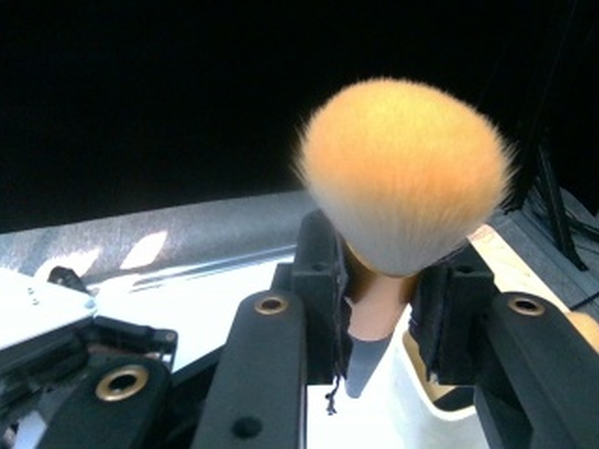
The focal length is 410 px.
**What depth would a depth sensor at the camera report for the cream cup seen at 407,412 (inches)? Round it.**
The cream cup seen at 407,412 lies at roughly 12 inches from the camera.

**Which has more distance from the camera: point 347,57 or point 182,354?**
Seen from the camera, of point 182,354 and point 347,57 the further one is point 347,57.

**How far away does point 558,264 sit from the point where this was shot (inches)? Round it.**
The depth of point 558,264 is 51 inches.

**How much distance separates the camera from point 556,111 (inches)? Round it.**
The range from the camera to point 556,111 is 47 inches.

